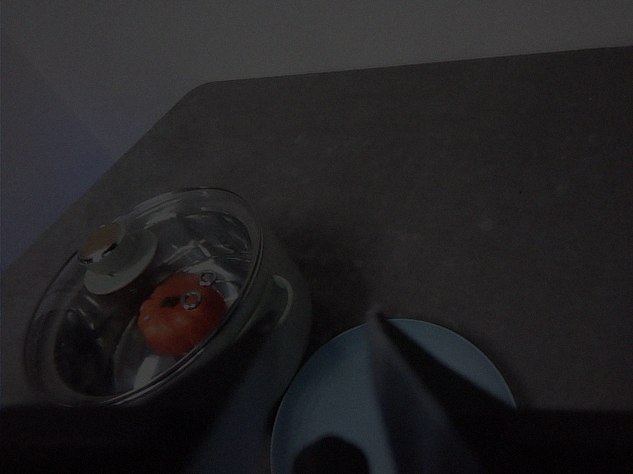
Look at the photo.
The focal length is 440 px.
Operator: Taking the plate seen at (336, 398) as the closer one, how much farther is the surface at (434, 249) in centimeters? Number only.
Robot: 7.5
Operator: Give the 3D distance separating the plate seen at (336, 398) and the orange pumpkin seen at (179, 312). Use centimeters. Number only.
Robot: 16.5
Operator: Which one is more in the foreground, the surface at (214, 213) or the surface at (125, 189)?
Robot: surface at (214, 213)
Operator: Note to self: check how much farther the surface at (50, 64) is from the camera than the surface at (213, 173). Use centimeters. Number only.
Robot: 51.6
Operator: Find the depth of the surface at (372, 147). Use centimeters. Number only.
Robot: 64.8
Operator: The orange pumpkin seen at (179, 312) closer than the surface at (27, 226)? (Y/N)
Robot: Y
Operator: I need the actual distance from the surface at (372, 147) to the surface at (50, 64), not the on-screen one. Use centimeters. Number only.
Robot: 112.2
